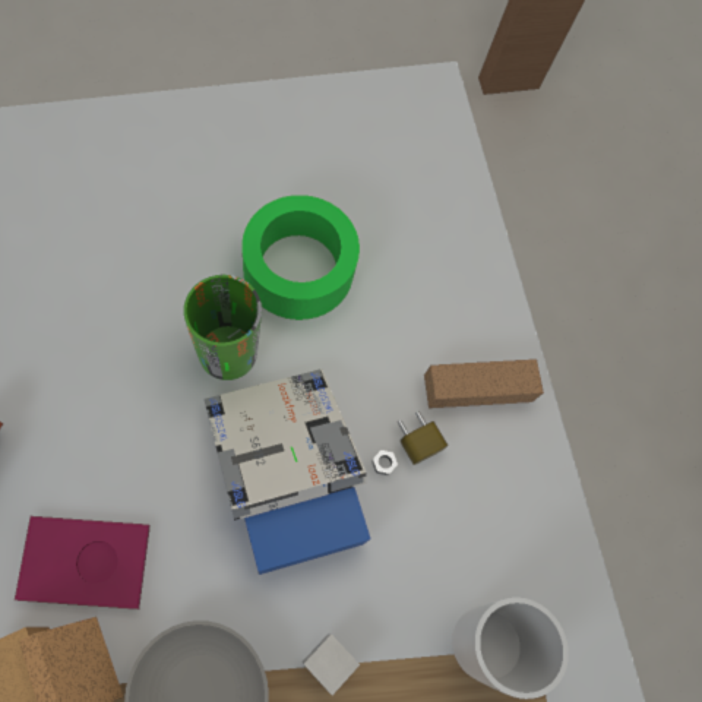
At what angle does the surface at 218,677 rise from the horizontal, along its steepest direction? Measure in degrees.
~0°
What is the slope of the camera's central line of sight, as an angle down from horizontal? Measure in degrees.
~68°
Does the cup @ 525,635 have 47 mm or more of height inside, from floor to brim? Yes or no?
Yes
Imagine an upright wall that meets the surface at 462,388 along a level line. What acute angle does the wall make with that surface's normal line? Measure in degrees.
~0°
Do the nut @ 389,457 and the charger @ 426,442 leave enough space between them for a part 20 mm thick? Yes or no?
No
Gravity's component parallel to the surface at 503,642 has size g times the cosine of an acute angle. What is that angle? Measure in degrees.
~90°
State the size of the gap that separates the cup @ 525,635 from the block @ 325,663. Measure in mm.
~81 mm
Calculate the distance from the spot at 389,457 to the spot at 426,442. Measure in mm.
~35 mm
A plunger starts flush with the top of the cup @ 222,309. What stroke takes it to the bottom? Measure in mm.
~97 mm
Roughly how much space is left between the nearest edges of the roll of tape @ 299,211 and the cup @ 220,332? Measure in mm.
~27 mm
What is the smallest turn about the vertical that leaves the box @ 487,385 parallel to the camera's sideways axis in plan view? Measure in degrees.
~6°
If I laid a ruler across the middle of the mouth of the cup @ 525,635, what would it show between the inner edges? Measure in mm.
~61 mm
